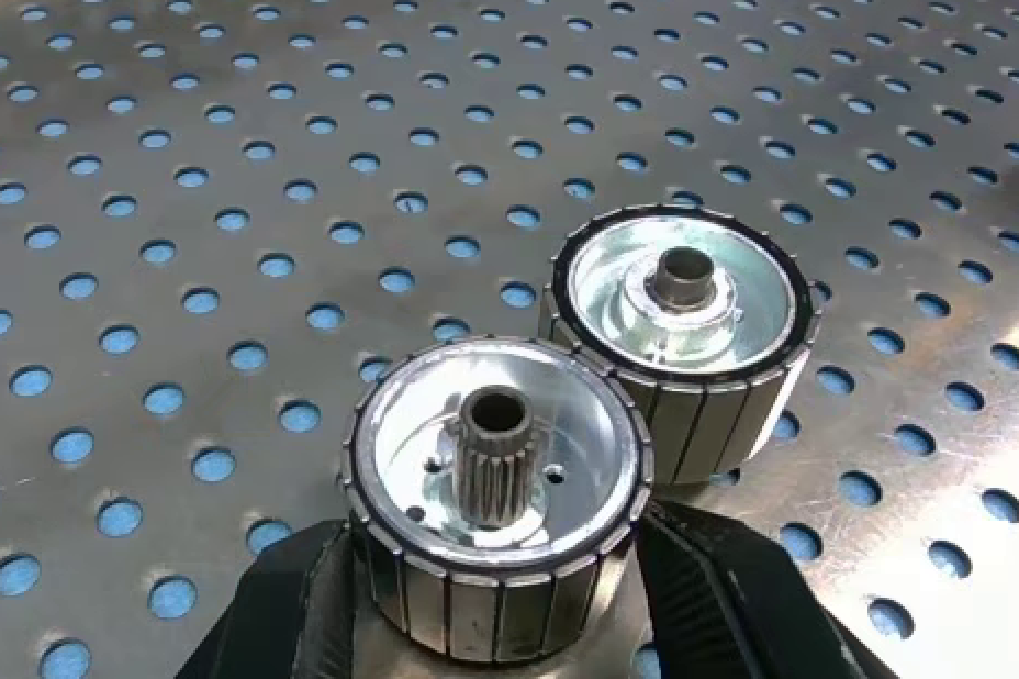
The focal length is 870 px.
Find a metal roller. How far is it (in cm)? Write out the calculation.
Position in the image: (701, 315)
Edges: (605, 216), (770, 429)
Size in pixels = sqrt((770 - 605)^2 + (429 - 216)^2) = 269 px
Physical size: about 3.9 cm
Distance from the camera = focal length * physical size / size in pixels = 870 * 3.9 / 269 = 12.6 cm
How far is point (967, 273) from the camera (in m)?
0.165
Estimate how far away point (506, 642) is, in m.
0.105
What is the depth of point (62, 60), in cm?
19.1
